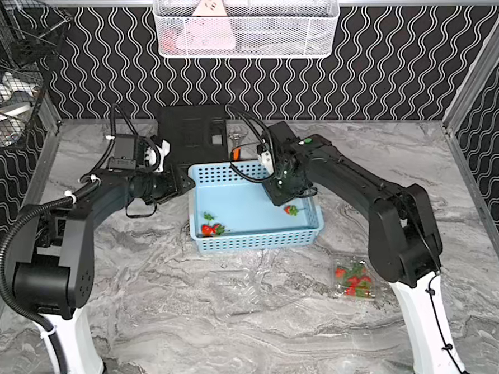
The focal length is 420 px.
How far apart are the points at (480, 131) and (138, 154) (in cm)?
91.9
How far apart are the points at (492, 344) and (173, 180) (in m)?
0.724
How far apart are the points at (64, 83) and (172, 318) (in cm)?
70.8
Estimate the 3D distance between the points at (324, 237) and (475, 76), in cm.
59.8
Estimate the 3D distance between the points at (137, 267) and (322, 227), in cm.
42.3
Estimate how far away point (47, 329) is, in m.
0.540
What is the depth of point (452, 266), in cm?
94.2
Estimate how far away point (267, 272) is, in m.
0.938
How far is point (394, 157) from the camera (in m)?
1.153
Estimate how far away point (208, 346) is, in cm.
83.7
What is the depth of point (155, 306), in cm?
88.6
